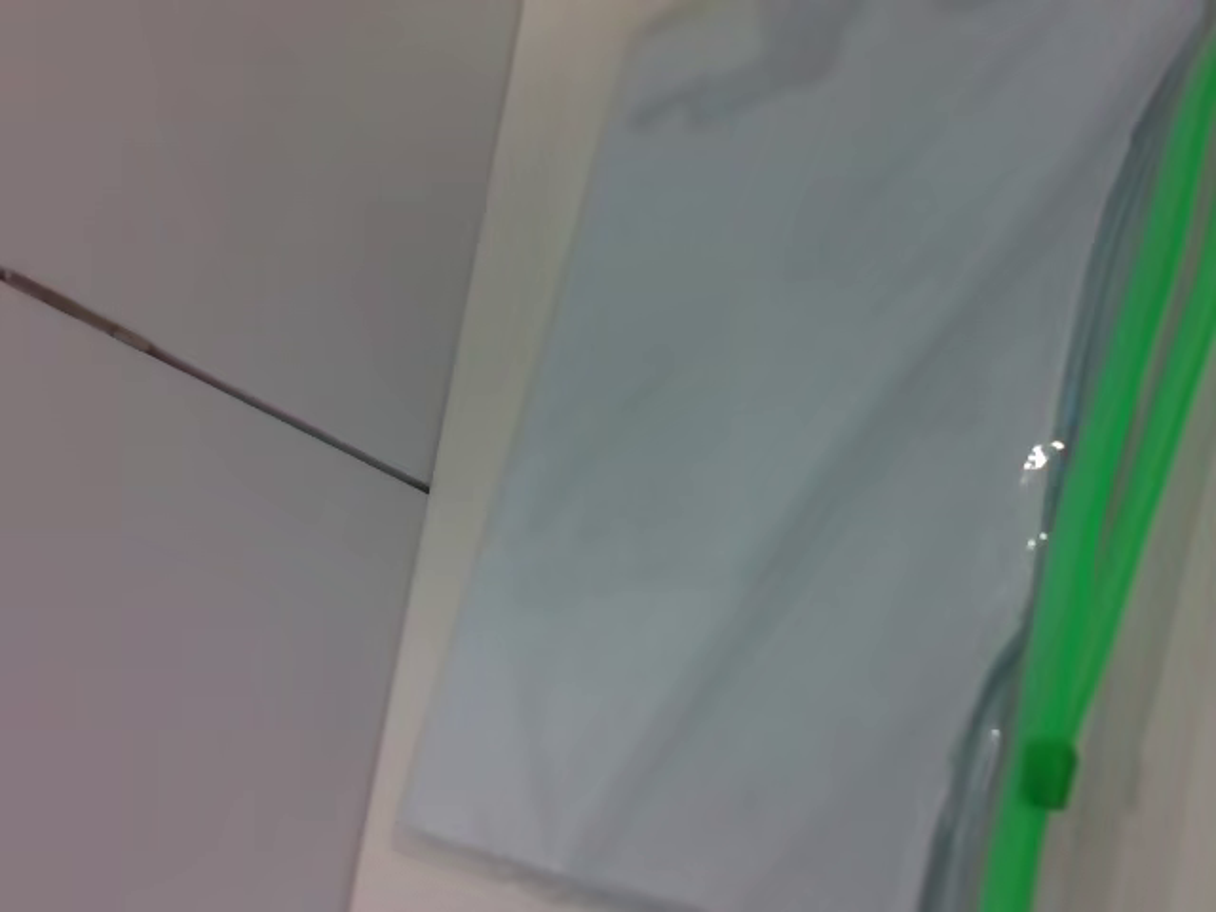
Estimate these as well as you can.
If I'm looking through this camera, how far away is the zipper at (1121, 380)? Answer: 28.0 cm
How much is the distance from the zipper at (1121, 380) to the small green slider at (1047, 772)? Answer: 9.5 cm
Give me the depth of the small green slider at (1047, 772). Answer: 25.7 cm
